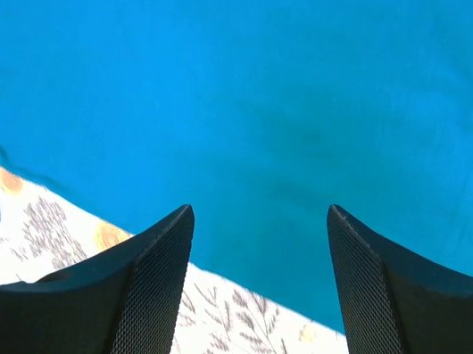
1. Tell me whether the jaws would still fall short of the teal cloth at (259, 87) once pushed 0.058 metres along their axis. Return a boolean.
true
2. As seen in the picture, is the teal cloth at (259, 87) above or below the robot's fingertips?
above
